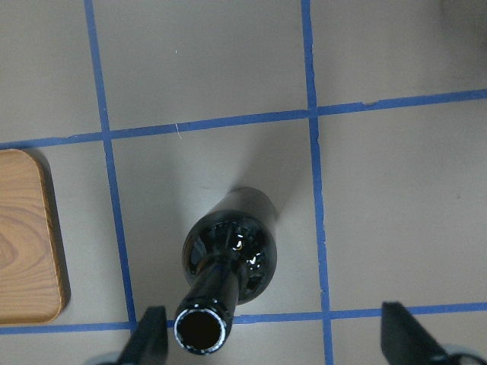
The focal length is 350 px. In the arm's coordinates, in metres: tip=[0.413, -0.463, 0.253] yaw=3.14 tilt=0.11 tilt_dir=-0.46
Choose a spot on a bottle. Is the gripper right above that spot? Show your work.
Bottle: at (229, 250)
Where the gripper would land: (276, 249)
Offset right in the picture ≈ -0.031 m
Offset up in the picture ≈ 0.006 m
Picture right, in the arm's axes = (cos(yaw), sin(yaw)) = (cos(3.14), sin(3.14)) = (-1.000, 0.002)
Picture up, in the arm's axes = (-sin(yaw), cos(yaw)) = (-0.002, -1.000)
Move = offset right × picture right + offset up × picture up = -0.031 × (-1.000, 0.002) + 0.006 × (-0.002, -1.000) = (0.031, -0.006) m
New position = tip + move = (0.413, -0.463) + (0.031, -0.006) = (0.444, -0.469) m
Distance to move = √(0.031² + (-0.006)²) = 0.032 m
Lined up (within 0.02 m)? 0.032 ≥ 0.02, so no
